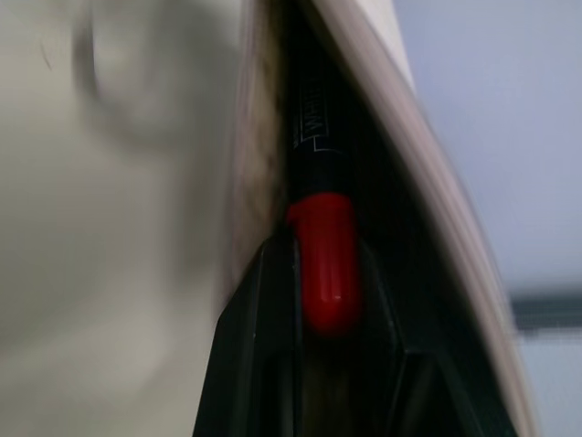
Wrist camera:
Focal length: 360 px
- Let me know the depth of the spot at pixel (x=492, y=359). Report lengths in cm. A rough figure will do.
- Estimated at 6 centimetres.
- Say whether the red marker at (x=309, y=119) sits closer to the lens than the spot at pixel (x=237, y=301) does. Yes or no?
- no
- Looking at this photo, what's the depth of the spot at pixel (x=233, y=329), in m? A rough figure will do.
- 0.06 metres, roughly.
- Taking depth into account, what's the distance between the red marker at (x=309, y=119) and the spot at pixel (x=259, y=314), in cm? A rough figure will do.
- Just about 6 centimetres.
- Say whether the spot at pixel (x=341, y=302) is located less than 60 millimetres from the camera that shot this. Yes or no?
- no
